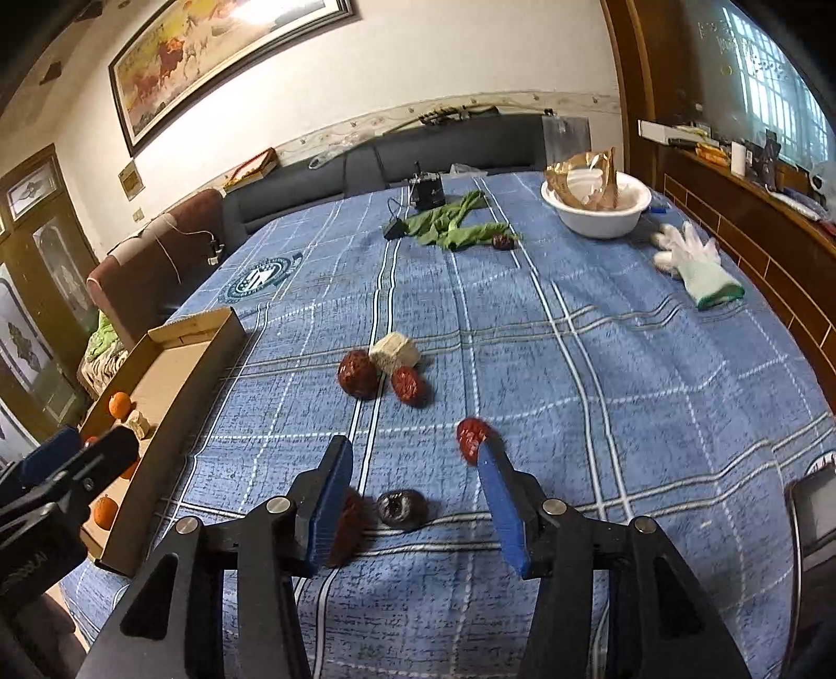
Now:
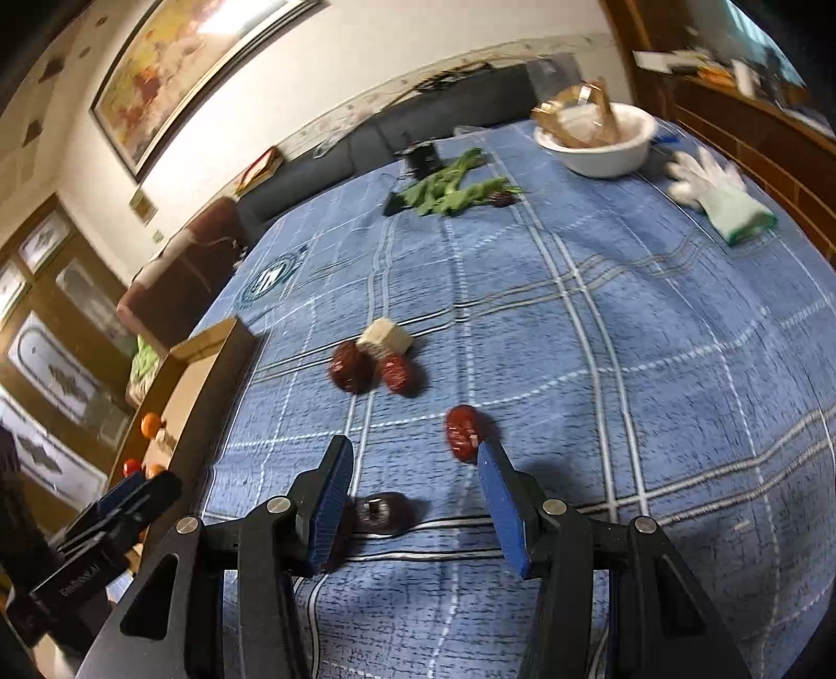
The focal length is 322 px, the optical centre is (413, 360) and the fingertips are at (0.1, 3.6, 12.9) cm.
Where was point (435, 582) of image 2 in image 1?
[451, 573]
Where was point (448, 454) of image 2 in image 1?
[457, 459]
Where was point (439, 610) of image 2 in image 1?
[453, 599]
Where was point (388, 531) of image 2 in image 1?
[405, 526]
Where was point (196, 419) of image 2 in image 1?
[179, 406]
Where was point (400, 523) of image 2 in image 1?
[419, 518]
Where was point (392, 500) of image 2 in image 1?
[412, 496]
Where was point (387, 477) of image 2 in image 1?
[396, 478]
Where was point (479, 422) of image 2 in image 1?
[489, 434]
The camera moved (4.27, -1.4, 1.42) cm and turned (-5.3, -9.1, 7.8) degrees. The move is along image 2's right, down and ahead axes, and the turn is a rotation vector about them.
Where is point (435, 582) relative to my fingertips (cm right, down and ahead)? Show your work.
Same point in image 1: (451, 573)
Lens distortion: too large to triangulate
Depth: about 12.0 cm
Right of the camera: about 1.0 cm
Down from the camera: about 10.1 cm
Offset = (right, down, depth) - fingertips = (1.0, 10.1, 12.0) - (0.1, 3.6, 12.9) = (0.9, 6.5, -0.9) cm
Between the fingers? no
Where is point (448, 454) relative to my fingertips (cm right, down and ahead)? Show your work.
Same point in image 1: (457, 459)
Lens distortion: small
Without the rotation = (457, 459) rotated by (5.3, 9.1, -7.8) degrees = (520, 420)
Shift in x = 520 - 448 = 72 px
Pixels from centre = 520 - 413 = 107 px
Depth = (focal length * move right - pixels from centre * move ahead) / shift = (322 * 4.27 - 107 * 1.42) / 72 = (1374.94 - 151.94) / 72 = 1223 / 72 = 17.0 cm
Right of the camera: about 1.9 cm
Down from the camera: about 5.1 cm
Offset = (right, down, depth) - fingertips = (1.9, 5.1, 17.0) - (0.1, 3.6, 12.9) = (1.8, 1.5, 4.1) cm
Between the fingers? no
